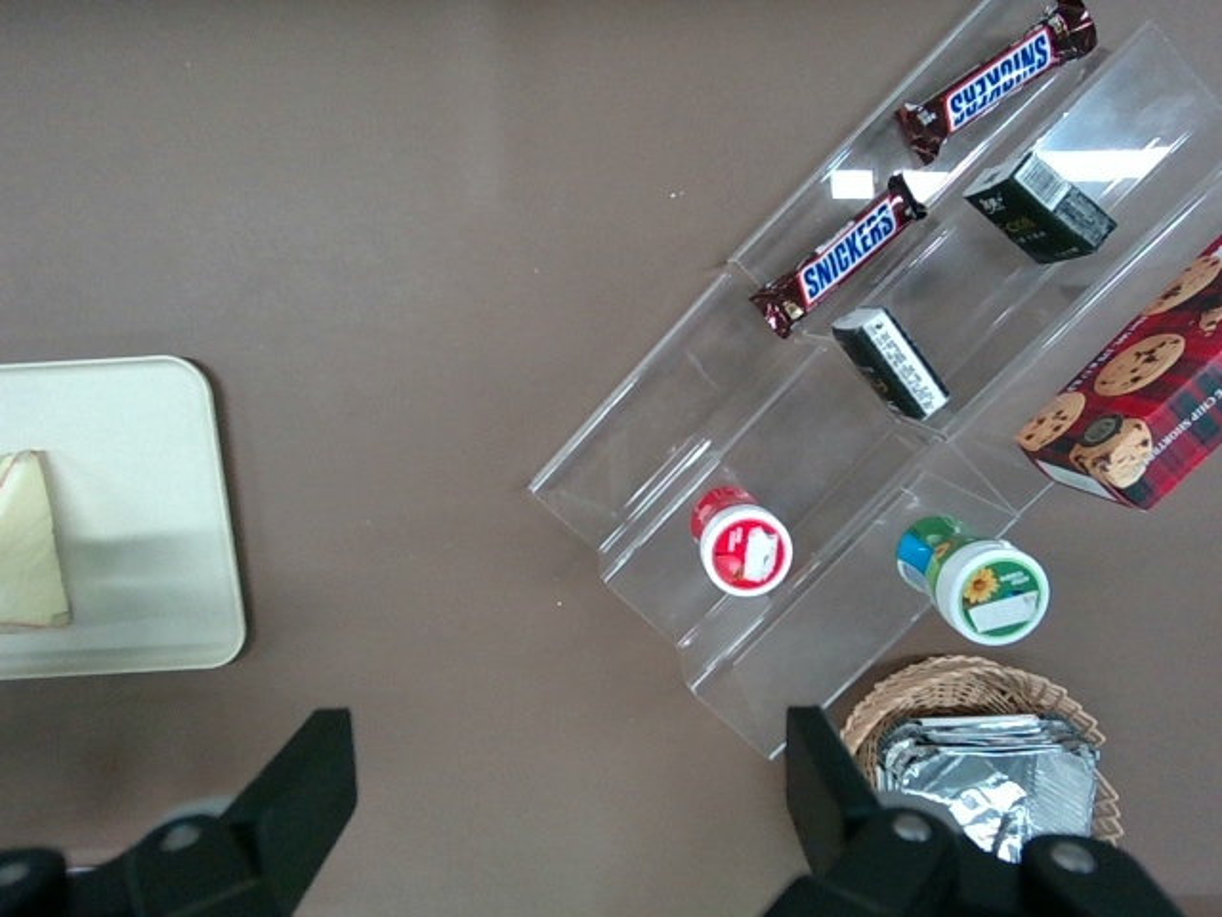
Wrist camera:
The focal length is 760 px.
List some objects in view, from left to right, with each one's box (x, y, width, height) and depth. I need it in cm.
- clear plastic organizer: [531, 10, 691, 745], 59.6 cm
- white red yogurt cup: [691, 485, 101, 113], 40.1 cm
- chocolate candy bar: [750, 174, 176, 164], 49.6 cm
- small black box: [832, 308, 117, 112], 44.0 cm
- wicker basket: [842, 655, 281, 189], 61.0 cm
- white green yogurt cup: [895, 516, 155, 130], 38.4 cm
- small black box: [964, 153, 153, 111], 43.8 cm

